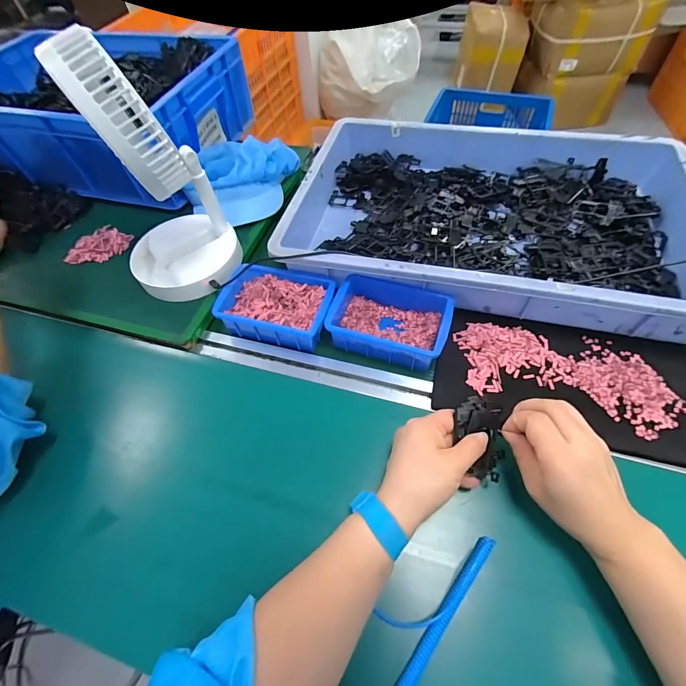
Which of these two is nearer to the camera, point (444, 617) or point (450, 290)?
point (444, 617)

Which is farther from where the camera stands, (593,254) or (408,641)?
(593,254)

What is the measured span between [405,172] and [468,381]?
0.401m

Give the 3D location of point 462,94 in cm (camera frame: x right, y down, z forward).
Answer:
(50.1, -104.1, 148.9)

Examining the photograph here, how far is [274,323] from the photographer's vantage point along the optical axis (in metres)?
0.459

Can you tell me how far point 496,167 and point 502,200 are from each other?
80mm

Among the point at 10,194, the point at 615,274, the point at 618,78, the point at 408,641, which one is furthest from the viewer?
the point at 618,78

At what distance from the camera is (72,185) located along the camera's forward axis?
61.7 centimetres

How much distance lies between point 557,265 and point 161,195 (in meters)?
0.523

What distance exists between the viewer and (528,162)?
60.0 cm

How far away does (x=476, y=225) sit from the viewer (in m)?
0.556

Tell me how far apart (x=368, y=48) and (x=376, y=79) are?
85 mm

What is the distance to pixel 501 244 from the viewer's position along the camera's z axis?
524 mm

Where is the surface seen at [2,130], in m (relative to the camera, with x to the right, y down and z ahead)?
(-0.525, -0.328, 0.547)

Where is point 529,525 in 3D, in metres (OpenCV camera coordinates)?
(0.185, 0.180, 0.351)

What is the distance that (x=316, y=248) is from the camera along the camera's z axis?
570mm

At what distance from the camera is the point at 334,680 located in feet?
0.879

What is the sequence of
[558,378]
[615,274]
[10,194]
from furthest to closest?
[10,194] → [615,274] → [558,378]

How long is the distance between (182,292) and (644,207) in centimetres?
68.7

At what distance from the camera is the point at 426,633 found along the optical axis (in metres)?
0.305

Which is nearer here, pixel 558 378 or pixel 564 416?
pixel 564 416

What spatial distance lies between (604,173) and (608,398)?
0.412 m

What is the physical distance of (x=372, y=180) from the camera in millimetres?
636
